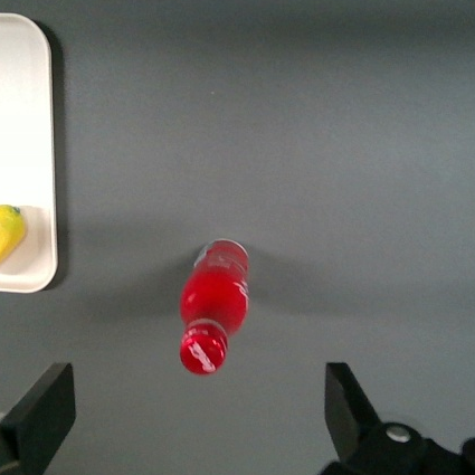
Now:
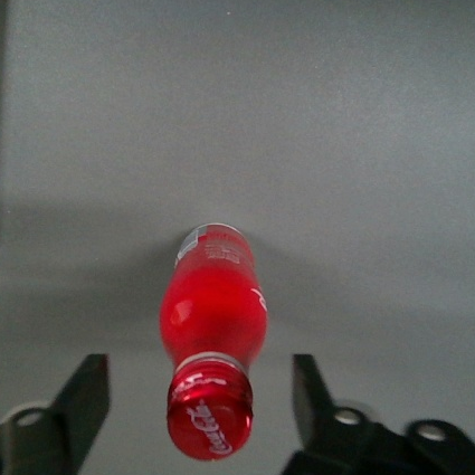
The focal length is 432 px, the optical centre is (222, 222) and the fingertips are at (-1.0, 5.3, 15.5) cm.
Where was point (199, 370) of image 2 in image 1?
[195, 327]
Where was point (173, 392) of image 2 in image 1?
[183, 340]
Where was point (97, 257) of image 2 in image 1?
[140, 270]
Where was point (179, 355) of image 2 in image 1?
[188, 321]
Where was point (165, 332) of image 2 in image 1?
[182, 310]
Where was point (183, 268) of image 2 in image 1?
[195, 272]
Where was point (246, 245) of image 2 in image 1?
[243, 254]
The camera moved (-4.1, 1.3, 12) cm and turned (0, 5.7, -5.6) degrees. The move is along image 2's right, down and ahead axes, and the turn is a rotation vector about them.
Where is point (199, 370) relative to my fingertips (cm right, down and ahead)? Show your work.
In image 1: (195, 327)
Lens distortion: small
Corrected for the turn = (195, 327) rotated by (0, -5.7, 5.6) degrees = (141, 323)
Shift in x = 141 - 199 = -58 px
Pixels from centre = 141 - 222 = -81 px
Depth = (focal length × move right - pixels from centre × move ahead) / shift = (432 × (-4.1) - (-81) × 12) / (-58) = (-1771.2 - (-972)) / (-58) = -799.2 / (-58) = 13.8 cm
Right of the camera = (x - centre x) × depth / focal length = (199 - 222) × 13.8 / 432 = -0.7 cm
Down from the camera = (y - centre y) × depth / focal length = (370 - 222) × 13.8 / 432 = 4.7 cm
From the fingertips = (right, down, depth) - fingertips = (-0.7, 4.7, 13.8) - (-1.0, 5.3, 15.5) = (0.3, -0.6, -1.7) cm
Would closing now pinch that exact spot? yes
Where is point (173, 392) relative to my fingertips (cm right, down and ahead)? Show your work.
In image 1: (183, 340)
Lens distortion: small
Corrected for the turn = (183, 340) rotated by (0, -5.7, 5.6) degrees = (128, 335)
Shift in y = 335 - 392 = -57 px
Pixels from centre = 335 - 222 = 113 px
Depth = (focal length × move down - pixels from centre × move ahead) / shift = (432 × 1.3 - 113 × 12) / (-57) = (561.6 - 1356) / (-57) = -794.4 / (-57) = 13.9 cm
Right of the camera = (x - centre x) × depth / focal length = (173 - 222) × 13.9 / 432 = -1.6 cm
Down from the camera = (y - centre y) × depth / focal length = (392 - 222) × 13.9 / 432 = 5.5 cm
From the fingertips = (right, down, depth) - fingertips = (-1.6, 5.5, 13.9) - (-1.0, 5.3, 15.5) = (-0.6, 0.2, -1.6) cm
Would closing now pinch that exact spot? yes
